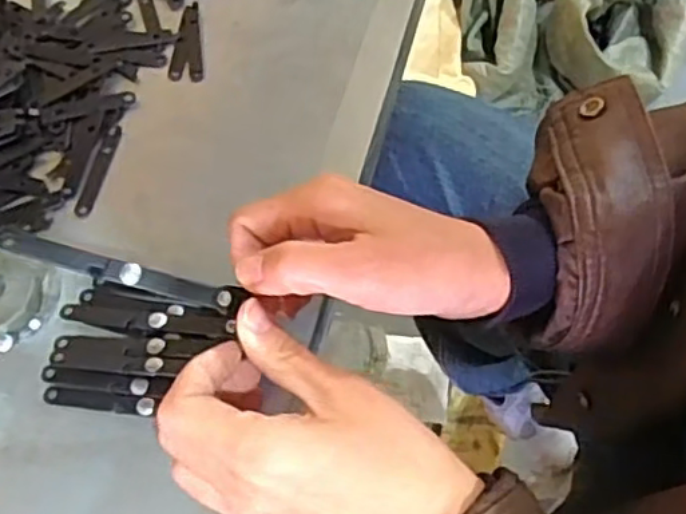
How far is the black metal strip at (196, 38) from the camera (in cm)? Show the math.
Endpoints: (197, 2), (197, 83)
True span ~ 4.7 cm
Span in pixels = 83 - 2 = 81 px
Focal length ~ 780 px
Depth = focal length * true span / span in pixels = 780 * 4.7 / 81 = 45.3 cm
